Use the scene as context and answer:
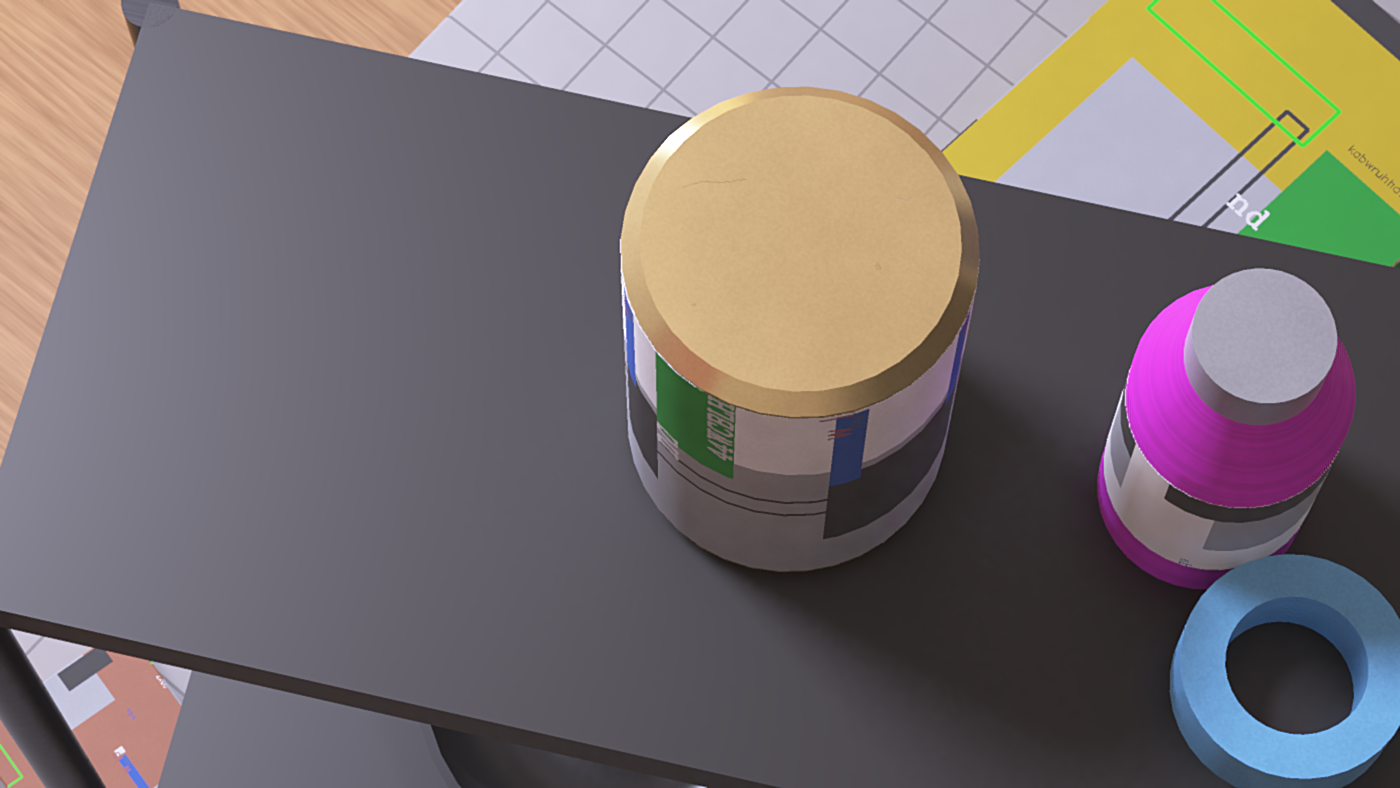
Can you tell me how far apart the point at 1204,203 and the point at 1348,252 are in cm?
6.1

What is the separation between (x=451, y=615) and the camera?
2.685 feet

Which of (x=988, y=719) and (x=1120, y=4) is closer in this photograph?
(x=988, y=719)

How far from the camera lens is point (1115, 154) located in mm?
1462

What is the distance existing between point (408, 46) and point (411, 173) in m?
1.32

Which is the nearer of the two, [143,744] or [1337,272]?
[1337,272]

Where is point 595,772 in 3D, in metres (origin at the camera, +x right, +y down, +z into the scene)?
(-0.032, 0.115, 1.084)

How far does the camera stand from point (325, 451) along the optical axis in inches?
32.78

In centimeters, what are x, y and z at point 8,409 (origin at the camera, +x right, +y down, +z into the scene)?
(-40.3, 0.9, 208.2)

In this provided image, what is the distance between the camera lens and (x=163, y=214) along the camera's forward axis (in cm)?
85.4

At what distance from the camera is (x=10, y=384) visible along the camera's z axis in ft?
6.85

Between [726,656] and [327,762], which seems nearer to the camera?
[726,656]

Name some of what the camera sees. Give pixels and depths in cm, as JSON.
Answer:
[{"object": "bottle", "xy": [1225, 427], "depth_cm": 74.8}, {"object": "can", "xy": [794, 324], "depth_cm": 72.6}]

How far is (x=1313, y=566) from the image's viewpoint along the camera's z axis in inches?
31.63

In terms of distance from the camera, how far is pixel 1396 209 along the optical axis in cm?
145.4

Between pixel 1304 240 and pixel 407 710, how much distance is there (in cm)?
71.7

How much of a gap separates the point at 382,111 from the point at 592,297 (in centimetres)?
7.1

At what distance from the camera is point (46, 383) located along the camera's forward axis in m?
0.84
